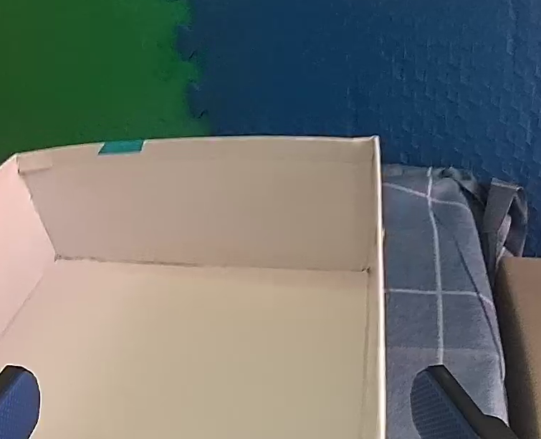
Query: Is a blue checked cushion in the frame? Answer yes or no.
Result: yes
Query: Which of point column 132, row 227 and point column 485, row 97 is at the front, depth-wise?
Result: point column 132, row 227
